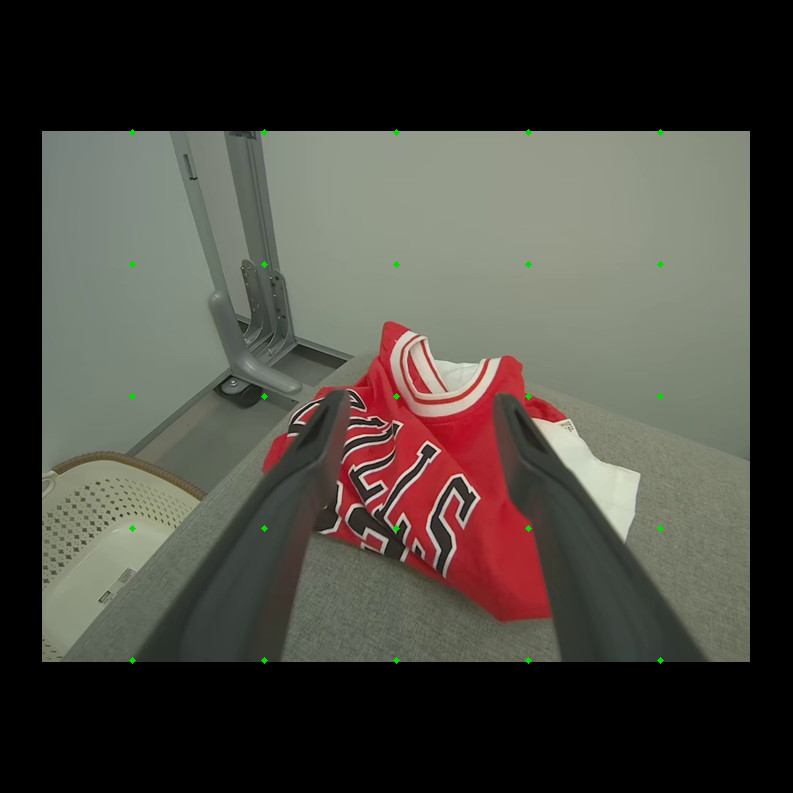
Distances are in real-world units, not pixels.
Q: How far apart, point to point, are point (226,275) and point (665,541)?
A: 0.702 m.
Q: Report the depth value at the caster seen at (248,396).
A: 0.741 m.
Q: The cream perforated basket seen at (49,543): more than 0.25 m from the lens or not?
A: Yes.
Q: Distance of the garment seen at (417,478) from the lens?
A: 0.197 m.
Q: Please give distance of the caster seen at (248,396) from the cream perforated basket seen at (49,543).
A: 0.372 m.
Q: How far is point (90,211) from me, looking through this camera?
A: 0.390 m.
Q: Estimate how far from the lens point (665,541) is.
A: 0.233 m.
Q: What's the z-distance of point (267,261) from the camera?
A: 0.626 m.
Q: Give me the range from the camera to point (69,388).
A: 0.442 m.
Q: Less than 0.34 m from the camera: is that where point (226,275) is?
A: No.
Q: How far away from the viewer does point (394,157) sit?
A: 0.417 m.
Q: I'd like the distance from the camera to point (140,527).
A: 0.555 m.
